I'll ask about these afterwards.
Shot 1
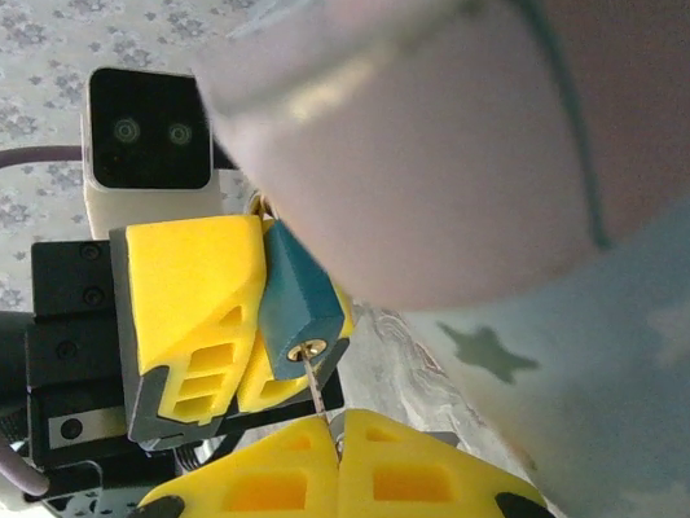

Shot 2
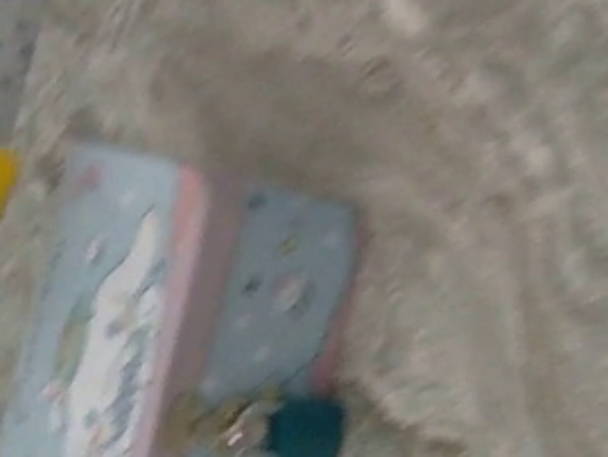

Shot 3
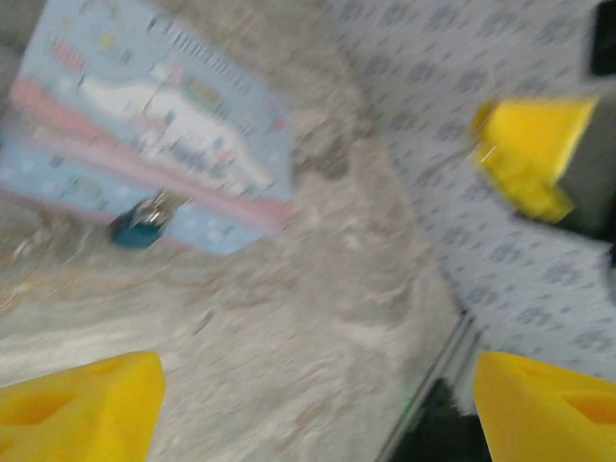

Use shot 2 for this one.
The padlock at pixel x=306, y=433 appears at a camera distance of 32 cm.
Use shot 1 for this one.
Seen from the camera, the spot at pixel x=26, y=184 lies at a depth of 65 cm.
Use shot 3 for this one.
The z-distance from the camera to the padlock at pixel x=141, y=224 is 24 cm.
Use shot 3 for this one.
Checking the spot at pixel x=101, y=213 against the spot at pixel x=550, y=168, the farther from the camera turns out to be the spot at pixel x=101, y=213.
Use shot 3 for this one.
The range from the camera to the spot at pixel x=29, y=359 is 20 cm.
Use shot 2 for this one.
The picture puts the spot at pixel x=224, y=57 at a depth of 45 cm.
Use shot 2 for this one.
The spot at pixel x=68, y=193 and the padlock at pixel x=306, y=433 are 15 cm apart.
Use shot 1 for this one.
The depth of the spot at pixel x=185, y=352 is 11 cm.
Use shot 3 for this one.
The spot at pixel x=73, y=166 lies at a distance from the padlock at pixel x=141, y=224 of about 6 cm.
